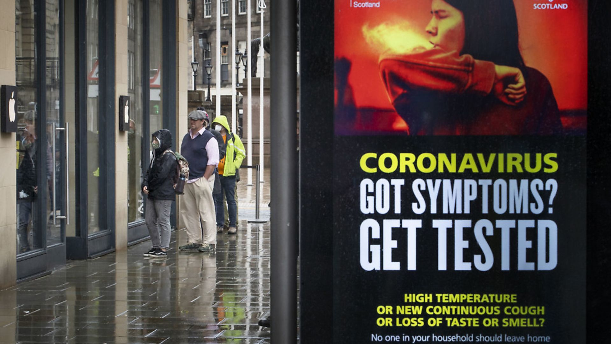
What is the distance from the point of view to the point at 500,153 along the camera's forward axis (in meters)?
3.09

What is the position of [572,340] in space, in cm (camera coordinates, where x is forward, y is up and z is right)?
(312, -62, 98)

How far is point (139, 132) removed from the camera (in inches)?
543

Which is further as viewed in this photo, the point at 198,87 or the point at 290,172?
the point at 198,87

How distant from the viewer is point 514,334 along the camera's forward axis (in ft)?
10.2

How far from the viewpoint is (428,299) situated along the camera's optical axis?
10.2 feet

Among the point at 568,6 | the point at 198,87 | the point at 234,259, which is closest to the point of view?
the point at 568,6

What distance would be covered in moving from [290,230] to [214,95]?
197 feet

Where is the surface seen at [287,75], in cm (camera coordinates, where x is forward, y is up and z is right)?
(311, 35, -7)

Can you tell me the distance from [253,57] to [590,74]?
35.5 meters

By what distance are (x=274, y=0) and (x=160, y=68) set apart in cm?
1217

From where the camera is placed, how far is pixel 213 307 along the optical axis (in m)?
8.03

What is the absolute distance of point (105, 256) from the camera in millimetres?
11820

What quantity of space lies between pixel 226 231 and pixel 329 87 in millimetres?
12062

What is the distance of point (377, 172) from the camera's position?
309 centimetres

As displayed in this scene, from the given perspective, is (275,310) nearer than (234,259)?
Yes

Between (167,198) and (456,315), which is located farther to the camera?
(167,198)

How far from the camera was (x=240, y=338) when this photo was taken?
6.73 m

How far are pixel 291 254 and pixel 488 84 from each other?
0.95 m

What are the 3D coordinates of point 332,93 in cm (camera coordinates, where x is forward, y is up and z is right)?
(309, 29, 10)

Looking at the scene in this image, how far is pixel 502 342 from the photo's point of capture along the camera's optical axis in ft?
10.2

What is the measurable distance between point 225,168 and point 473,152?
11.6 meters

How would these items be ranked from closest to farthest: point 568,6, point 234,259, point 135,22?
1. point 568,6
2. point 234,259
3. point 135,22
